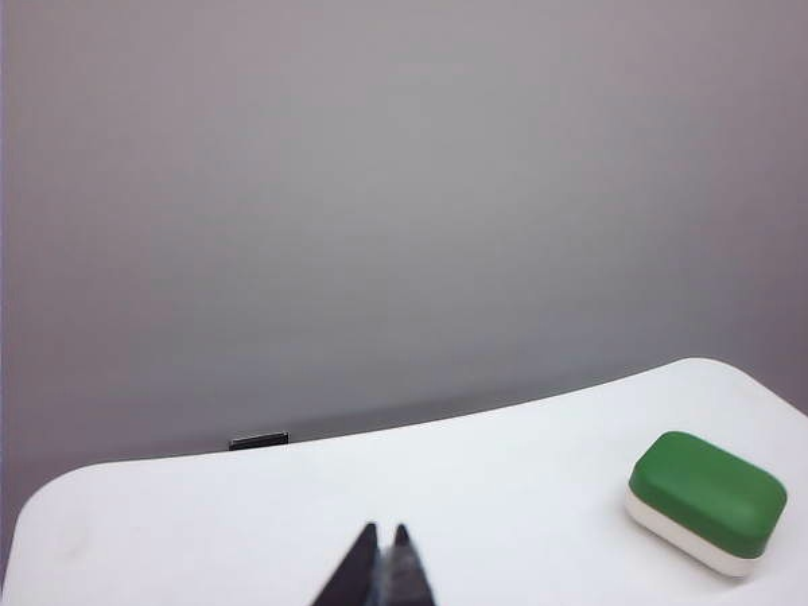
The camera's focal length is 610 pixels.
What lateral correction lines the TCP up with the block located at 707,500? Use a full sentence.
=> In the left-right direction, the block located at 707,500 is displaced from the claw by 19.9 cm to the right.
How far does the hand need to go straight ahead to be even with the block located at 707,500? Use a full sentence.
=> Moving straight along its axis, the tool tip reaches the level of the block located at 707,500 after 25.8 cm.
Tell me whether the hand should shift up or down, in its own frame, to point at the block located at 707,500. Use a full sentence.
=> In the end effector's frame, the vertical direction toward the block located at 707,500 is down.
